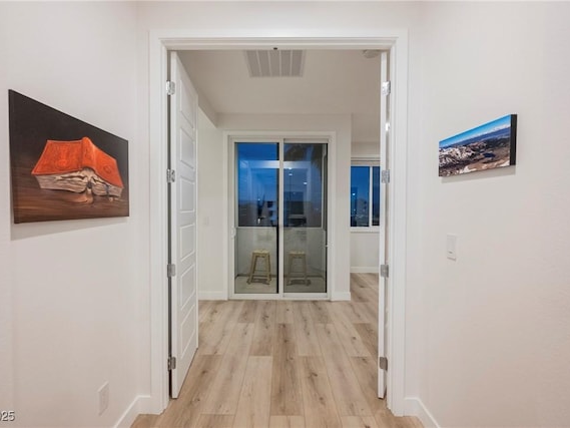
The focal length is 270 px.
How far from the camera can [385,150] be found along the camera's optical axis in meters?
1.88

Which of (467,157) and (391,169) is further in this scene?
(391,169)

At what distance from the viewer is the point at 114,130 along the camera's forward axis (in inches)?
59.6

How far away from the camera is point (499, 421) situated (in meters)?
1.18

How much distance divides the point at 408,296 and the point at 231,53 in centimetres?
239

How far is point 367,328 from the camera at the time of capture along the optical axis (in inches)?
127

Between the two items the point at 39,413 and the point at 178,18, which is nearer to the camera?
the point at 39,413

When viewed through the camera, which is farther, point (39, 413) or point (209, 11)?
point (209, 11)

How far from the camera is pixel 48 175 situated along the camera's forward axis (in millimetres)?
1031

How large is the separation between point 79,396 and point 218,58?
8.49ft

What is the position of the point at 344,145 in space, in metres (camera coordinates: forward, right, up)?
(4.07, 0.87, 1.00)

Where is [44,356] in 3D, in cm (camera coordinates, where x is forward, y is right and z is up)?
(106, -95, -56)

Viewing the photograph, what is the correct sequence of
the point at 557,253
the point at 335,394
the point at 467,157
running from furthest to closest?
the point at 335,394, the point at 467,157, the point at 557,253

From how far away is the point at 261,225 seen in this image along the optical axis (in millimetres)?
4266

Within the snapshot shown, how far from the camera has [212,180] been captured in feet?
13.1

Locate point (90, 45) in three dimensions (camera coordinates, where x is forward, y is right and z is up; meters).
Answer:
(1.32, -0.95, 0.82)

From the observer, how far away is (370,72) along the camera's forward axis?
2.76 metres

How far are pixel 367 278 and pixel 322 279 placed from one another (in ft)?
5.43

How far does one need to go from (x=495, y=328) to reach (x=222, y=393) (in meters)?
1.79

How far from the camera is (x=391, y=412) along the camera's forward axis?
72.0 inches

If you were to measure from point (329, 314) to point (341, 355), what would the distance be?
103cm

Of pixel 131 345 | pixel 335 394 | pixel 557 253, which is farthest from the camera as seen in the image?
pixel 335 394

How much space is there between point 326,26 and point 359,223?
4.74 m
